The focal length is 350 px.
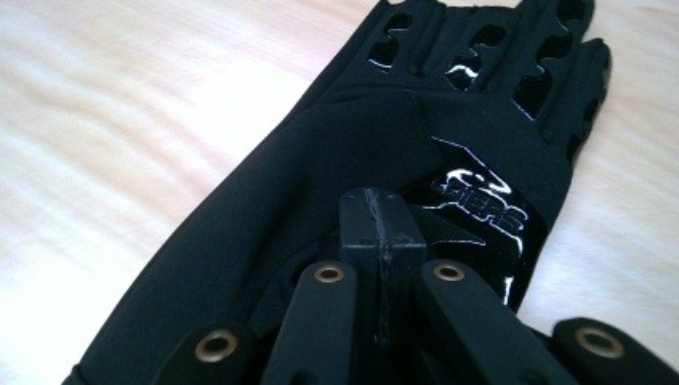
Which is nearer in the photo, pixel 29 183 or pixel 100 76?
pixel 29 183

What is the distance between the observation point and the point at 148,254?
121mm

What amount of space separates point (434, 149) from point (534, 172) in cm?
3.1

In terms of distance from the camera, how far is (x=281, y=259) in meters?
0.099

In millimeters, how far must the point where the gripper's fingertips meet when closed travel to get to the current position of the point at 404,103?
47

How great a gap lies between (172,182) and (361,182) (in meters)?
0.073

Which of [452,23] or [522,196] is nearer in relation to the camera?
[522,196]

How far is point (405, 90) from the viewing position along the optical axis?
13.4 cm

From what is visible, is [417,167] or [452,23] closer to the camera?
[417,167]

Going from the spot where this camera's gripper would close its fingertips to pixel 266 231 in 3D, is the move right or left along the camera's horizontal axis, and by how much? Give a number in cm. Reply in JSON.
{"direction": "left", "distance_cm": 3.0}

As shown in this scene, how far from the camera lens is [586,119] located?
0.120 meters

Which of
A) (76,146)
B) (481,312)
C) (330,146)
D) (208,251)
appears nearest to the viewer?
(481,312)

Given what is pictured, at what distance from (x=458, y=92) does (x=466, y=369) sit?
104 millimetres

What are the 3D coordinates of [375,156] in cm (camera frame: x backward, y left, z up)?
(-11.7, -1.3, 1.2)

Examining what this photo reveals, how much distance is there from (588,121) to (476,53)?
0.048 meters

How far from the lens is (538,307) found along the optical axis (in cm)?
10.3

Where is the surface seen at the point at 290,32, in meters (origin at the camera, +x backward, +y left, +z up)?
(-0.161, 0.022, 0.075)

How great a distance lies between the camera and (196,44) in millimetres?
160

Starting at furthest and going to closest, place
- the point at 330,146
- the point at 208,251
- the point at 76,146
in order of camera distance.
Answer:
the point at 76,146, the point at 330,146, the point at 208,251

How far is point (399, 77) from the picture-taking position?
0.455 feet

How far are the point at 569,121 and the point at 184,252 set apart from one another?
0.130m

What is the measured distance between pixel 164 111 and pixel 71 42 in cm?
6.6

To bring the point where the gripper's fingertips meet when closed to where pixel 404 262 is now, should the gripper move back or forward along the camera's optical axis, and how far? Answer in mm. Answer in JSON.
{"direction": "back", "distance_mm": 35}

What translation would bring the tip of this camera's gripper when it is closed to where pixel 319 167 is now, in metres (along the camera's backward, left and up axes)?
(-0.002, 0.015, 0.017)

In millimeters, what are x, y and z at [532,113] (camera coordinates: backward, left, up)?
(-119, -67, 28)

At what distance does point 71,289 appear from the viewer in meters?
0.116

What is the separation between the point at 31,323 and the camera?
0.368 feet
